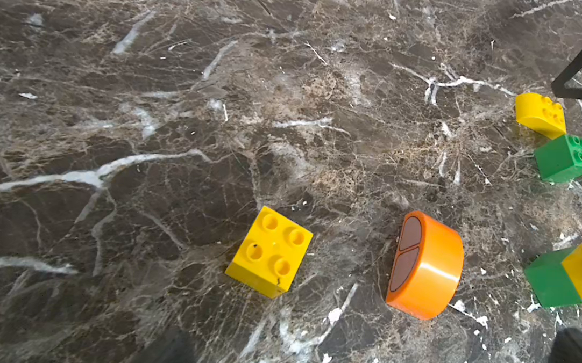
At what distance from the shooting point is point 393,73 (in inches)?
12.30

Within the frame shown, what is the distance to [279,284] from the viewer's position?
0.635 ft

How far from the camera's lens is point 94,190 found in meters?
0.23

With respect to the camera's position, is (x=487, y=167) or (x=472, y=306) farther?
(x=487, y=167)

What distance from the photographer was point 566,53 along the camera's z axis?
0.41m

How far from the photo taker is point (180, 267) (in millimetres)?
224

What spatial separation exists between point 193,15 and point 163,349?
241mm

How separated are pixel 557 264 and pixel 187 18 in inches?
13.05

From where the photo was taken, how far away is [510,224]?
29.2 cm

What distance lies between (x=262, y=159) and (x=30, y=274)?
126mm

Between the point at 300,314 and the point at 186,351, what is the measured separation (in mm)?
133

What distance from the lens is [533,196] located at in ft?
1.02

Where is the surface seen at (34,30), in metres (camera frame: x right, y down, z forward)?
(-0.149, -0.086, 0.247)

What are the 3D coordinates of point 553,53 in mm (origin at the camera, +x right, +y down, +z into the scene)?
(342, -156, 400)

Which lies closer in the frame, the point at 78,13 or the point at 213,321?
the point at 213,321

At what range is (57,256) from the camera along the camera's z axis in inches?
8.39

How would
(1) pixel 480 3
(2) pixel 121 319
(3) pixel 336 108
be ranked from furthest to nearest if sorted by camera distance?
1. (1) pixel 480 3
2. (3) pixel 336 108
3. (2) pixel 121 319

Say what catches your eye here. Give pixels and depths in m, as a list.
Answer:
- yellow square brick (269, 249): 0.197 m
